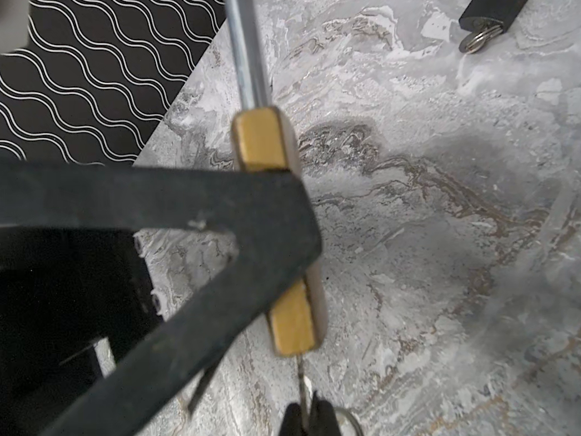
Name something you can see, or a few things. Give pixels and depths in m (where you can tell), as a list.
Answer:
- small black padlock (493, 5): 0.224 m
- key (301, 383)

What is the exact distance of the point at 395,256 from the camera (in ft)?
0.682

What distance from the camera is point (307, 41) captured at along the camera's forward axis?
0.396 meters

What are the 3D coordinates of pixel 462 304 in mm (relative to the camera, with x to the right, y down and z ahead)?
(81, 38, 171)

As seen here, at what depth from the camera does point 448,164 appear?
0.686ft

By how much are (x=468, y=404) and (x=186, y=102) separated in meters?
0.541

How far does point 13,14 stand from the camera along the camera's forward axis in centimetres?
10.9

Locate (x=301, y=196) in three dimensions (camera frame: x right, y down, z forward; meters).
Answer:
(0.002, -0.004, 0.066)

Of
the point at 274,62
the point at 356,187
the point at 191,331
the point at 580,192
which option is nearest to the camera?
the point at 191,331

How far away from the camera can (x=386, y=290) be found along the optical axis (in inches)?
7.96

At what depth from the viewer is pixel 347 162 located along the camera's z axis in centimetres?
27.0

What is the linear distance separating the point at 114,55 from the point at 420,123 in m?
0.572

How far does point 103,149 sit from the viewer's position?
65.4 centimetres

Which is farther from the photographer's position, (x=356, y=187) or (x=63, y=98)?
(x=63, y=98)

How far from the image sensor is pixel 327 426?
0.082m

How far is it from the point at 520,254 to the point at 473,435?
7.4 centimetres

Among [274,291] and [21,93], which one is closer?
[274,291]

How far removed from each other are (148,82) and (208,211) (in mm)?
681
